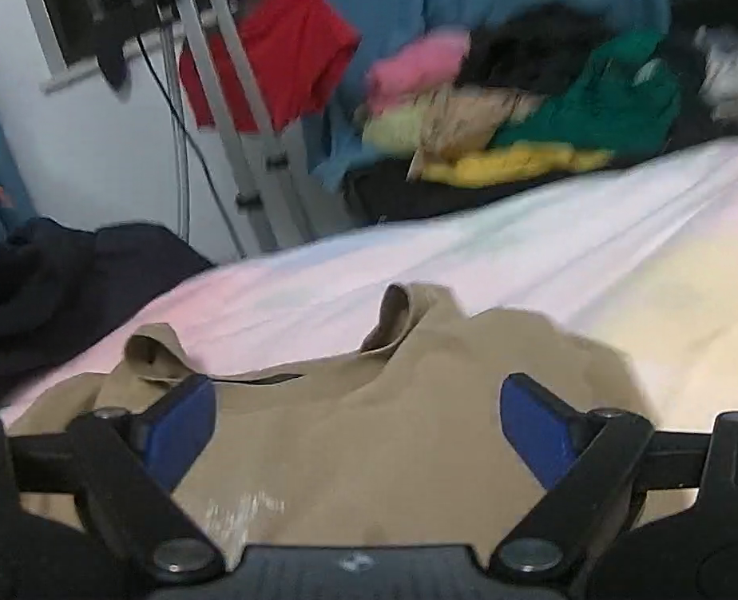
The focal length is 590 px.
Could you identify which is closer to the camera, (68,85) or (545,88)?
(545,88)

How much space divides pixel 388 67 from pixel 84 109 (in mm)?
982

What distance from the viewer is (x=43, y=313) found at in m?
0.490

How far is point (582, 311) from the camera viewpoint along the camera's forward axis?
0.402 meters

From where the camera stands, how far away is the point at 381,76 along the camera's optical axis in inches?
51.06

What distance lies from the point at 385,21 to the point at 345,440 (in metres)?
1.297

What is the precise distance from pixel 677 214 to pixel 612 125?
650 millimetres

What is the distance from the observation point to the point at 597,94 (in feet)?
3.532

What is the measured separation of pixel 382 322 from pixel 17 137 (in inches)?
70.11

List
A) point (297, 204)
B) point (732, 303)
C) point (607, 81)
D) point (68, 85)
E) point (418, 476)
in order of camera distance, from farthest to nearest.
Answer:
point (68, 85) > point (297, 204) > point (607, 81) > point (732, 303) > point (418, 476)

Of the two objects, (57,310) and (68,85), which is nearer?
(57,310)

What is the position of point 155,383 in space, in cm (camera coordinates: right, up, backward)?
(-16.6, -6.7, -44.2)

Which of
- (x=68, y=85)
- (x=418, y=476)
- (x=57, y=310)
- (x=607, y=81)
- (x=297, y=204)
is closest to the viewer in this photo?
(x=418, y=476)

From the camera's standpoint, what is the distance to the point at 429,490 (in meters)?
0.303

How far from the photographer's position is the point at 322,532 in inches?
11.38

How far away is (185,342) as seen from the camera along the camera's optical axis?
0.522 m

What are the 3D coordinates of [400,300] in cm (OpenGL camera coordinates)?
(2.2, 0.0, -41.0)

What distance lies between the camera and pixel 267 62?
1145mm

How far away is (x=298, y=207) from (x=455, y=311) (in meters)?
0.957

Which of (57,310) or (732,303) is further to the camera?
(57,310)

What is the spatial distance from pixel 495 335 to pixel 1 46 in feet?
6.134

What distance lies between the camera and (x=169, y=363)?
1.461ft

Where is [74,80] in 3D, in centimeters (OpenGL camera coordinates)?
(-90.8, 66.0, -157.7)
